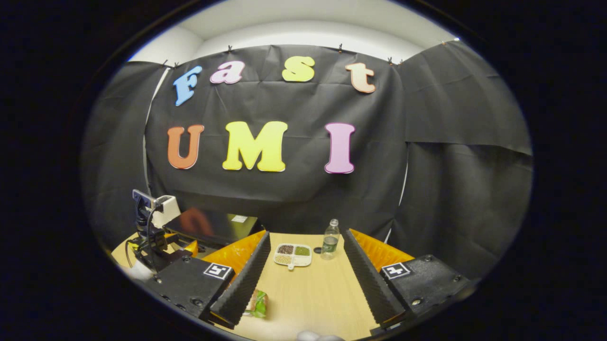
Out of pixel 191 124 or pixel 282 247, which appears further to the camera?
pixel 191 124

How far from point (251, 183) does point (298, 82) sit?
69.7cm

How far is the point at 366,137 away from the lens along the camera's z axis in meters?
0.762

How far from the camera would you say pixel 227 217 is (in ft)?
1.751

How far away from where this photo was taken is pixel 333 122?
2.489 ft

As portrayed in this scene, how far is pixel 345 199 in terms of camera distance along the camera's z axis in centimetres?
80.5

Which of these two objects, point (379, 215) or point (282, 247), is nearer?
point (282, 247)

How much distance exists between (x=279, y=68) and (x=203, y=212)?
0.980 metres

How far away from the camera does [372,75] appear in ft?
2.383

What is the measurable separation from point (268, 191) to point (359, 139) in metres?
0.570

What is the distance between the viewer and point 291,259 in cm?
51.3

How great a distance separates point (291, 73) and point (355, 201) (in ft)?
3.038

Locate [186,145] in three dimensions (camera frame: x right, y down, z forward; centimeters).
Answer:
(-72.4, -19.3, 71.0)

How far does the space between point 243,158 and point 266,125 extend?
23.5 centimetres

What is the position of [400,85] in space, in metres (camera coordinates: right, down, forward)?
(0.646, -0.677, 0.717)

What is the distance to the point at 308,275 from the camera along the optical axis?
0.439m

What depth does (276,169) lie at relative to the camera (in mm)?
778

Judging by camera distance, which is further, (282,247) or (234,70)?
(234,70)

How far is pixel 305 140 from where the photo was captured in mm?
768

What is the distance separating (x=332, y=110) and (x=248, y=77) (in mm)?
565

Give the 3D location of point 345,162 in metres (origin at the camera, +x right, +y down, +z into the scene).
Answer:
(0.208, -0.066, 0.765)
